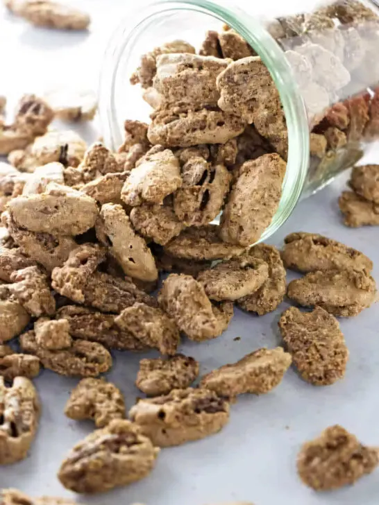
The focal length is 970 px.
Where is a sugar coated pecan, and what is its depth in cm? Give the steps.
Location: (108, 458)
Opposite edges: (59, 479), (150, 441)
Apparent span = sqrt((150 - 59)^2 + (479 - 441)^2) = 99 px
Actual span: about 3.1 cm
Distance from the camera = focal length * actual span / apparent span = 970 * 3.1 / 99 = 30.4 cm
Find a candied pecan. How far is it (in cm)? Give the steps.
Location: (96, 283)
Opposite edges: (57, 268), (155, 305)
Apparent span = sqrt((155 - 57)^2 + (305 - 268)^2) = 105 px
Actual span: about 3.8 cm
Distance from the camera = focal length * actual span / apparent span = 970 * 3.8 / 105 = 35.1 cm
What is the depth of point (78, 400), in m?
0.316
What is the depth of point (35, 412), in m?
0.318
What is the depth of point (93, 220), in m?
0.355
